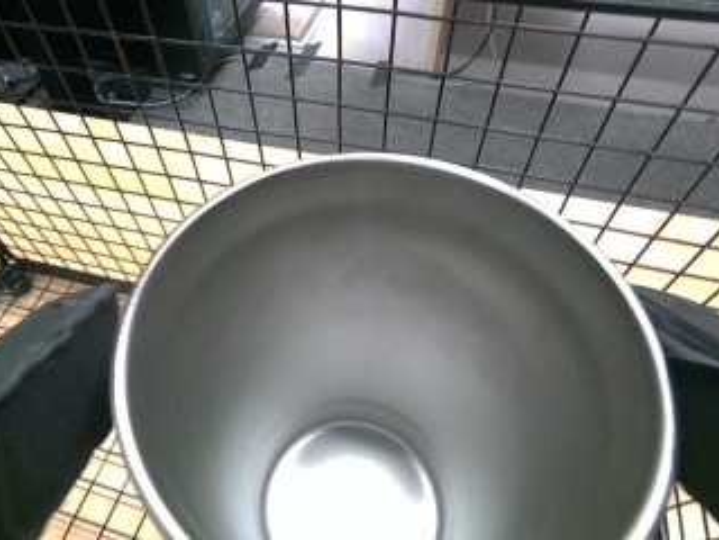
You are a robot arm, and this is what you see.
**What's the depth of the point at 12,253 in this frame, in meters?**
That's 0.261 meters.

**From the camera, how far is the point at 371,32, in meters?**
It's 1.569 meters away.

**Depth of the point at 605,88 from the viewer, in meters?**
The depth is 1.489 meters.

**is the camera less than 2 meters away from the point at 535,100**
yes

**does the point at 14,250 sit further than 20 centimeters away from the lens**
yes

